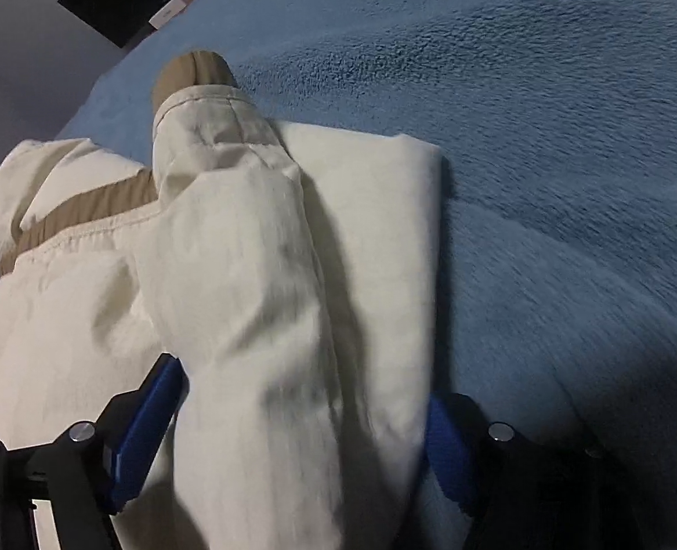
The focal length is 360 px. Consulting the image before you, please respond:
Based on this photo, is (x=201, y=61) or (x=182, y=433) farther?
(x=201, y=61)

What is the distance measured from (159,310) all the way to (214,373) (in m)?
0.033

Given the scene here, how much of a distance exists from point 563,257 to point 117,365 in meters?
0.154

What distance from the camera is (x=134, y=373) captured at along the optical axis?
115 millimetres

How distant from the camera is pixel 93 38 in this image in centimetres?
114.5

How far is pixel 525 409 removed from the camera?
78mm

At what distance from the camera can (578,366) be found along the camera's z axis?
70mm

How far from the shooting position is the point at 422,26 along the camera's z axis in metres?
0.108

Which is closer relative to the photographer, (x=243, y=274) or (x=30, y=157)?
(x=243, y=274)

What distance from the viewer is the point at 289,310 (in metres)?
0.087

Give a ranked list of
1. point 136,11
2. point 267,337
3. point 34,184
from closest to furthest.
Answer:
point 267,337 → point 34,184 → point 136,11

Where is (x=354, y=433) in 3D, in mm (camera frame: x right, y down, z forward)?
(5, 40, 85)

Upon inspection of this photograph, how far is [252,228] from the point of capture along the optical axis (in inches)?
3.70

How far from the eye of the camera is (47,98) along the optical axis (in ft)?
4.483

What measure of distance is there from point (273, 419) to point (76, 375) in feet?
0.353

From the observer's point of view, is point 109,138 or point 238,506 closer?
point 238,506

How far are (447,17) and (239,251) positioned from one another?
111mm

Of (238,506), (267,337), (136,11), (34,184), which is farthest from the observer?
(136,11)

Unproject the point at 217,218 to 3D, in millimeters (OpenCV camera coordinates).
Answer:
(-34, -16, 98)

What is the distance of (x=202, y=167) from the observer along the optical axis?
0.112 m

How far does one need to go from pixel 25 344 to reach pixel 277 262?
0.560ft

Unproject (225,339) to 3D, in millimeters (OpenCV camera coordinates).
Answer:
(-28, 16, 85)

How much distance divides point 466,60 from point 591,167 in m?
0.055
